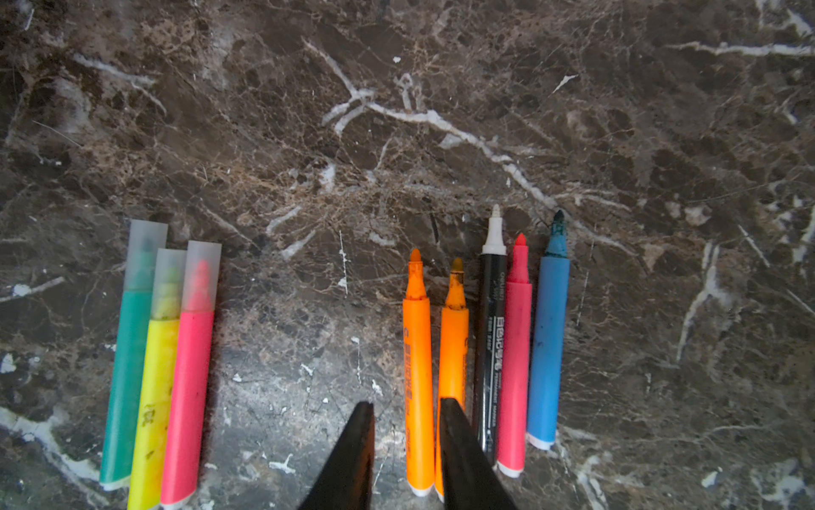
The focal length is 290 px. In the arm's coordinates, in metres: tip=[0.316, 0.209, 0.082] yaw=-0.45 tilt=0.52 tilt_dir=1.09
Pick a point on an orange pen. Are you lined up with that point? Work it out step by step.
Orange pen: pixel (417, 303)
Where the gripper would land: (405, 361)
Error right in the image ≈ 0.006 m
Error up in the image ≈ 0.029 m
Image right, in the arm's axes = (cos(yaw), sin(yaw)) = (cos(-0.45), sin(-0.45)) = (0.900, -0.435)
Image up, in the arm's axes = (-sin(yaw), cos(yaw)) = (0.435, 0.900)
Move = error right × image right + error up × image up = 0.006 × (0.900, -0.435) + 0.029 × (0.435, 0.900) = (0.018, 0.023) m
Goal = tip + move = (0.316, 0.209) + (0.018, 0.023) = (0.334, 0.232) m
Length of the move = √(0.018² + 0.023²) = 0.029 m
Lined up (within 0.02 m)? 0.029 ≥ 0.02, so no
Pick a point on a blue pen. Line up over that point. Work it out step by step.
Blue pen: pixel (553, 284)
Where the gripper would land: (405, 361)
Error right in the image ≈ 0.081 m
Error up in the image ≈ 0.040 m
Image right, in the arm's axes = (cos(yaw), sin(yaw)) = (cos(-0.45), sin(-0.45)) = (0.900, -0.435)
Image up, in the arm's axes = (-sin(yaw), cos(yaw)) = (0.435, 0.900)
Move = error right × image right + error up × image up = 0.081 × (0.900, -0.435) + 0.040 × (0.435, 0.900) = (0.090, 0.001) m
Goal = tip + move = (0.316, 0.209) + (0.090, 0.001) = (0.406, 0.210) m
Length of the move = √(0.090² + 0.001²) = 0.090 m
Lined up to begin with (within 0.02 m)? 0.090 ≥ 0.02, so no
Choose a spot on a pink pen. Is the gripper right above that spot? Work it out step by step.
Pink pen: pixel (182, 457)
Where the gripper would land: (405, 361)
Error right in the image ≈ -0.117 m
Error up in the image ≈ -0.048 m
Image right, in the arm's axes = (cos(yaw), sin(yaw)) = (cos(-0.45), sin(-0.45)) = (0.900, -0.435)
Image up, in the arm's axes = (-sin(yaw), cos(yaw)) = (0.435, 0.900)
Move = error right × image right + error up × image up = -0.117 × (0.900, -0.435) + (-0.048) × (0.435, 0.900) = (-0.126, 0.008) m
Goal = tip + move = (0.316, 0.209) + (-0.126, 0.008) = (0.190, 0.217) m
Length of the move = √((-0.126)² + 0.008²) = 0.126 m
Lined up (within 0.02 m)? 0.126 ≥ 0.02, so no
